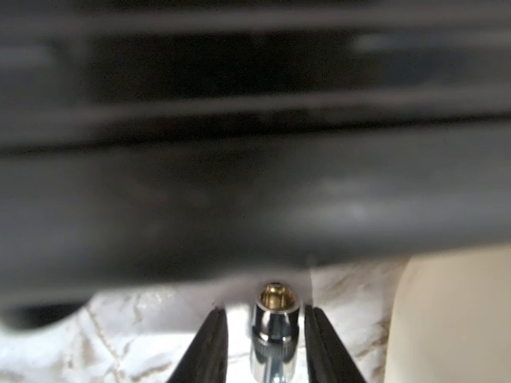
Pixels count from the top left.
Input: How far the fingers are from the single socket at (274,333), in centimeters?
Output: 1.0 cm.
